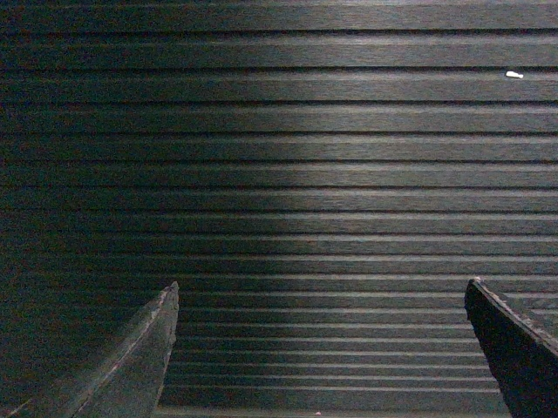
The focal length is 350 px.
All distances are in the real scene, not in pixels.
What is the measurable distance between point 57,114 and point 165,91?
8.5 cm

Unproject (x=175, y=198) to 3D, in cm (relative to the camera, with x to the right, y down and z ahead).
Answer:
(-9.3, -1.5, 29.6)

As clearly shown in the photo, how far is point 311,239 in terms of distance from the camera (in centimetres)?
31.6

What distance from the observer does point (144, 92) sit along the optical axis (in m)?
0.25

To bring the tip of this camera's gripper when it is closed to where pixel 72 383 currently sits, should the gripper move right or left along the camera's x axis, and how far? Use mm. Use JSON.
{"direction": "left", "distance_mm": 49}

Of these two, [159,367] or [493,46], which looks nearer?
[159,367]

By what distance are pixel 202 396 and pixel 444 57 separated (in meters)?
0.45

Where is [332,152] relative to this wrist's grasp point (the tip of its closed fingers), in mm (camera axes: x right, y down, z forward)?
(27, -72, 170)

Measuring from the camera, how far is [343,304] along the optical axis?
350mm

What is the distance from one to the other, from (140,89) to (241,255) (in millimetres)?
162

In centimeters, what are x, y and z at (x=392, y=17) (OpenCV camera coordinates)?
(6.9, -12.8, 22.3)

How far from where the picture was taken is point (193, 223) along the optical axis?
1.011ft

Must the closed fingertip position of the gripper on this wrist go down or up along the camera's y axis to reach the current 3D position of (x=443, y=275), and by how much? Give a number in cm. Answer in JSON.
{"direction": "down", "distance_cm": 3.3}

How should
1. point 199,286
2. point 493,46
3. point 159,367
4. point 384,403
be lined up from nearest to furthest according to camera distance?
point 159,367
point 493,46
point 199,286
point 384,403

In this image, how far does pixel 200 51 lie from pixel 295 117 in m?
0.08

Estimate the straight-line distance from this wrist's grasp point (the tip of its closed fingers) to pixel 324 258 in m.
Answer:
0.23

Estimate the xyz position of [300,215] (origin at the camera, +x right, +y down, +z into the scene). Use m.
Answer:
(0.013, -0.001, 0.303)

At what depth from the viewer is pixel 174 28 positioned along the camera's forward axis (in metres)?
0.23

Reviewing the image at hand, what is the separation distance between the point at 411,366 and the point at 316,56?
0.35m

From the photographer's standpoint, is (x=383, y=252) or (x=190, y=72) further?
(x=383, y=252)

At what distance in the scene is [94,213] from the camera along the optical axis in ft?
1.00

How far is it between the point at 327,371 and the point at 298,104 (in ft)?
1.03

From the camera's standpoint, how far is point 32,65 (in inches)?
9.46

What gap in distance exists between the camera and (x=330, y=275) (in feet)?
1.09

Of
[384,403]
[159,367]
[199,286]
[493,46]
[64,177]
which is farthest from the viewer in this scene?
[384,403]

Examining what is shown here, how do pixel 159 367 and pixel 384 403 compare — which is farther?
pixel 384 403

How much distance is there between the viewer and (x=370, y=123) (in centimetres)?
25.8
